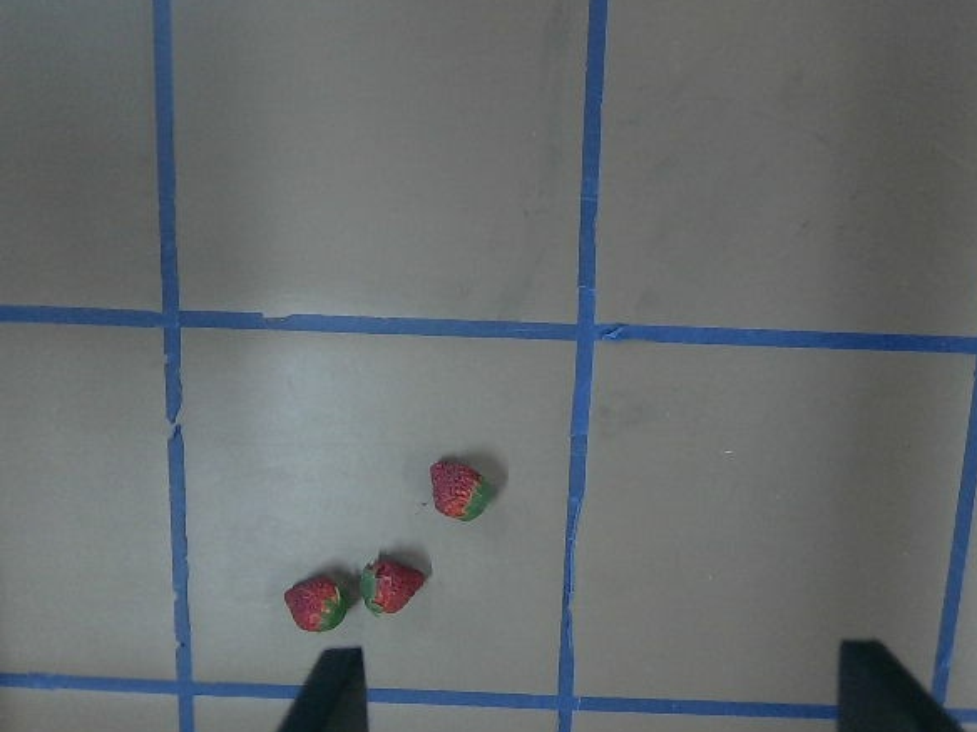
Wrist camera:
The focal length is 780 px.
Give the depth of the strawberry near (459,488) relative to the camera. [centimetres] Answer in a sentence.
Looking through the camera, the strawberry near (459,488) is about 44.4 cm away.
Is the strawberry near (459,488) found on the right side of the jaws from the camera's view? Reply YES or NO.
NO
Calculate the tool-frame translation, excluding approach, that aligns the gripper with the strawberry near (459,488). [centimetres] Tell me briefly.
Move the gripper 6.0 cm left and 3.2 cm down.
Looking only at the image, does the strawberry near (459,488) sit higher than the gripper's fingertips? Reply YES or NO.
YES.
